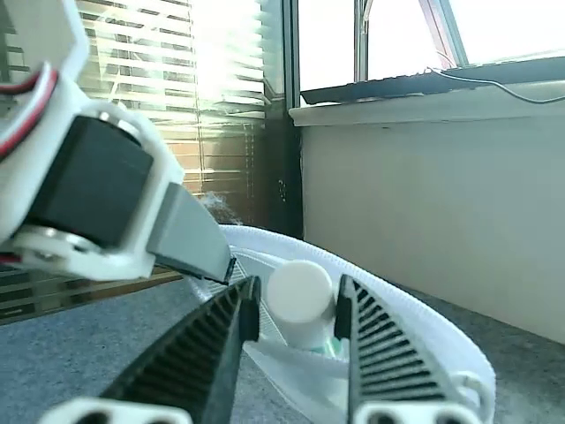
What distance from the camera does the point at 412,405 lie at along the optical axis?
0.244 feet

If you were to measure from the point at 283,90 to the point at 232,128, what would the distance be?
0.119m

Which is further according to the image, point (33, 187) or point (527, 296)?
point (527, 296)

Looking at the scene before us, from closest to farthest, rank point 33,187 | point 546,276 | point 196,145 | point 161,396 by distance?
point 161,396 → point 33,187 → point 546,276 → point 196,145

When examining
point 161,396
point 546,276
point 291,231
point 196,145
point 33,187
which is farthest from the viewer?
point 291,231

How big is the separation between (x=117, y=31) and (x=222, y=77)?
176 mm

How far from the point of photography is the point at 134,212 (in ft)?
0.403

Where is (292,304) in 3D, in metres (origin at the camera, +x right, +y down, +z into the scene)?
(0.000, 0.027, 0.119)

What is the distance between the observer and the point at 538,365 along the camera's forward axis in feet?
1.276

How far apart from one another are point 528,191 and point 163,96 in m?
0.536

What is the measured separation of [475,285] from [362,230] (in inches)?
7.81

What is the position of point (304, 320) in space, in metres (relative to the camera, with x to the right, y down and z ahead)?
(0.003, 0.031, 0.116)

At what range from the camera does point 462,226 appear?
1.652 feet

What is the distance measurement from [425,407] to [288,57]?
72.1cm

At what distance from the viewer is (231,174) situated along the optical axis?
2.381 ft

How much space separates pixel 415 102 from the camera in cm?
50.0

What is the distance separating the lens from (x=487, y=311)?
0.491 meters

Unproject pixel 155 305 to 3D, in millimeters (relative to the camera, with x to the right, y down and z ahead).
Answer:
(-190, 129, 554)

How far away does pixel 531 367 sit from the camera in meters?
0.386

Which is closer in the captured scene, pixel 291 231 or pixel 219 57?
pixel 219 57

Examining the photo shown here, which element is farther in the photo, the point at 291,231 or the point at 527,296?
the point at 291,231

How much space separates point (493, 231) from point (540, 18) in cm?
57.5

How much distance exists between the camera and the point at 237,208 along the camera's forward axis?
738mm
